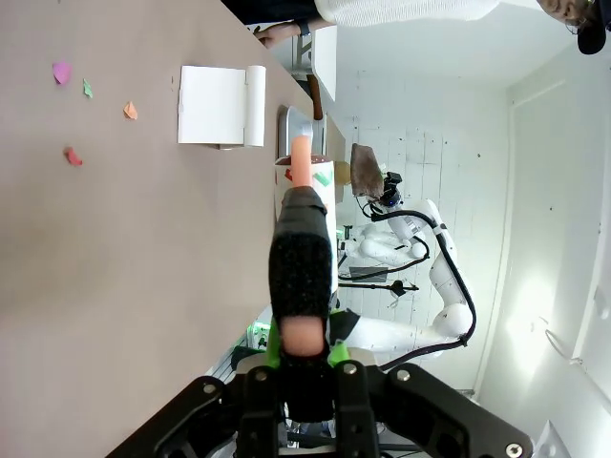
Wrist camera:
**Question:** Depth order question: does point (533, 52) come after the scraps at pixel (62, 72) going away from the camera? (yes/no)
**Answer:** Yes.

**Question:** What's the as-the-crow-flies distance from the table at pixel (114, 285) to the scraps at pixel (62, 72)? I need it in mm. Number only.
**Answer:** 207

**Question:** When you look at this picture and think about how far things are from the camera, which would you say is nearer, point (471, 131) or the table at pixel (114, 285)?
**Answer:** table at pixel (114, 285)

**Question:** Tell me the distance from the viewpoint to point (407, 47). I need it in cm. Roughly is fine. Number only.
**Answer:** 316

